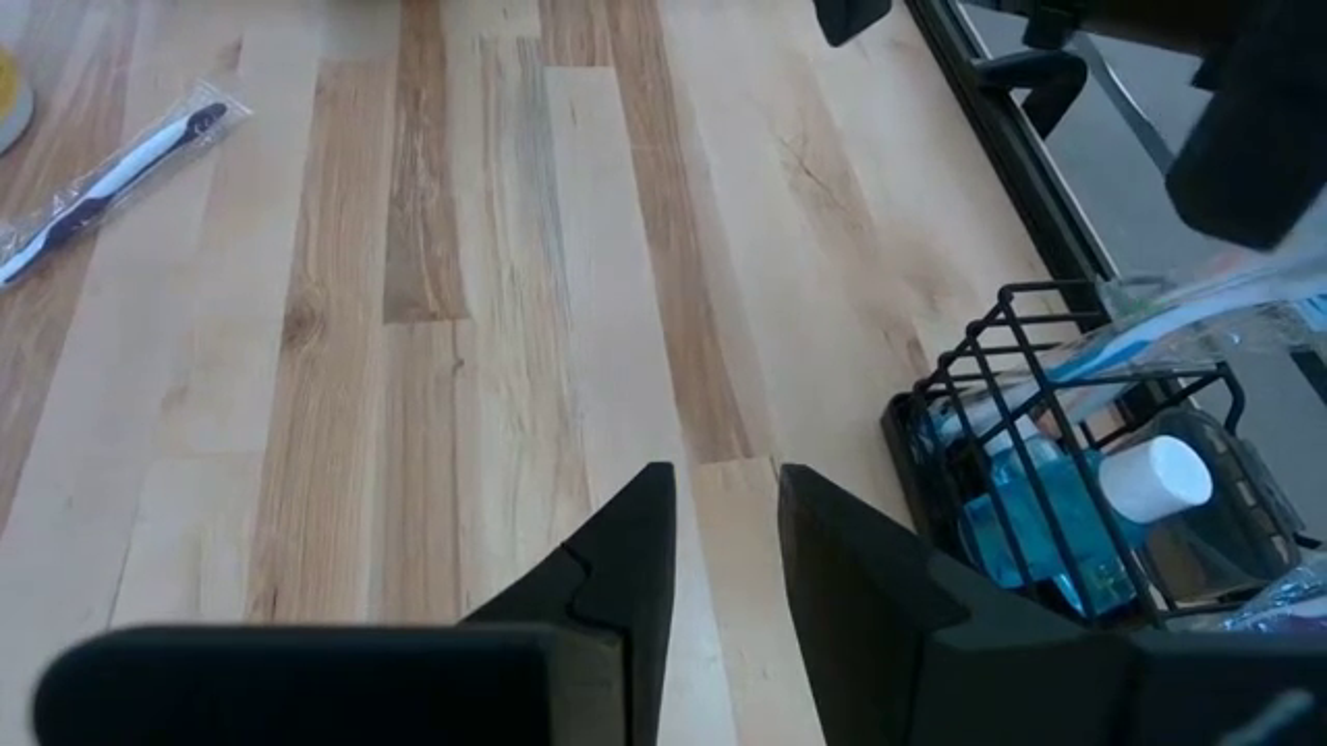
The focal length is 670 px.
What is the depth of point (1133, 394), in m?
0.323
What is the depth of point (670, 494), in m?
0.093
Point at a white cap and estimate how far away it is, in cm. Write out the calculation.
Position in the image: (1153, 475)
Edges: (1142, 444), (1167, 514)
Size in pixels = sqrt((1167 - 1142)^2 + (514 - 444)^2) = 74 px
Real size ≈ 2.2 cm
Distance = focal length * real size / size in pixels = 670 * 2.2 / 74 = 19.9 cm
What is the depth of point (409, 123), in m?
0.378
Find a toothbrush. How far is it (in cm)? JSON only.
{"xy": [168, 141], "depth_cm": 34.6}
